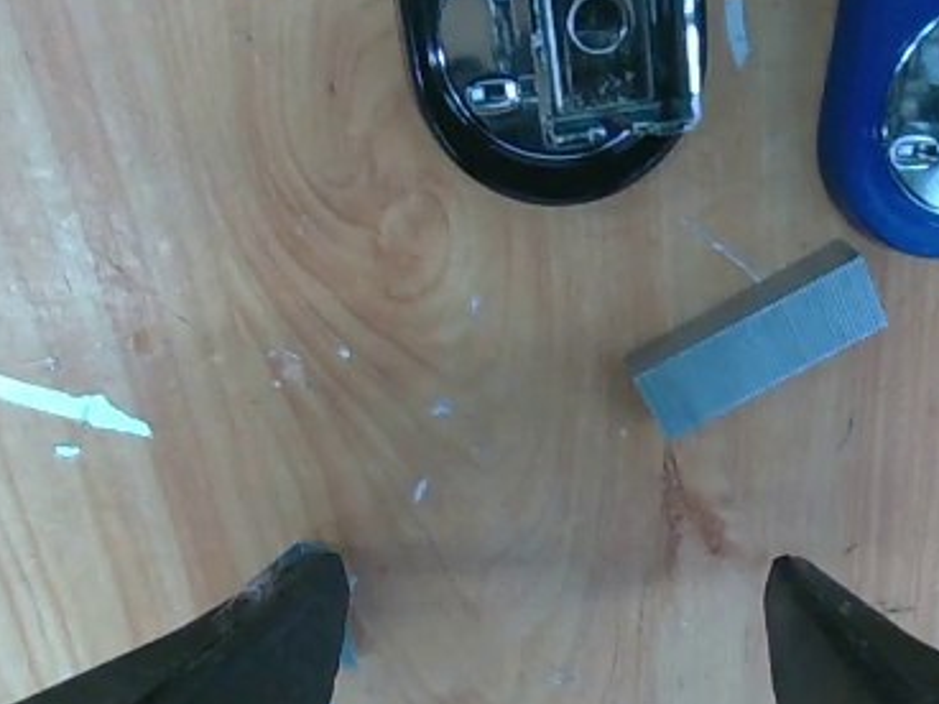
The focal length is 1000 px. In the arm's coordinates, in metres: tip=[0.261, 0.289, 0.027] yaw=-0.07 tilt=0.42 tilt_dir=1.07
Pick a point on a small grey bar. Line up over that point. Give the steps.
Small grey bar: pixel (815, 307)
Where the gripper would land: (539, 536)
Error right in the picture ≈ 0.039 m
Error up in the picture ≈ 0.040 m
Picture right, in the arm's axes = (cos(yaw), sin(yaw)) = (cos(-0.07), sin(-0.07)) = (0.998, -0.070)
Picture up, in the arm's axes = (-sin(yaw), cos(yaw)) = (0.070, 0.998)
Move = error right × picture right + error up × picture up = 0.039 × (0.998, -0.070) + 0.040 × (0.070, 0.998) = (0.042, 0.037) m
Target = tip + move = (0.261, 0.289) + (0.042, 0.037) = (0.303, 0.326) m
Distance to move = √(0.042² + 0.037²) = 0.056 m
Lined up already (within 0.02 m)? 0.056 ≥ 0.02, so no
